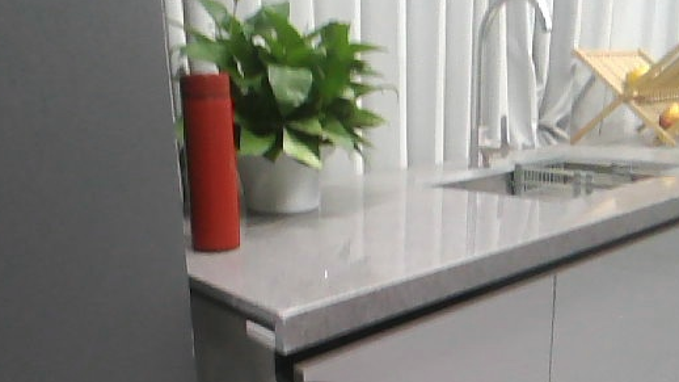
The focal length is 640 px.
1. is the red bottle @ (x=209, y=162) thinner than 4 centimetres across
No.
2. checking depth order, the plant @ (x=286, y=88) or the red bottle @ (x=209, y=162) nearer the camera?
The red bottle.
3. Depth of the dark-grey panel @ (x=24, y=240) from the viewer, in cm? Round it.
~51 centimetres.
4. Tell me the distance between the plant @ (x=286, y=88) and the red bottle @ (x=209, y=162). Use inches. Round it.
~9 inches.
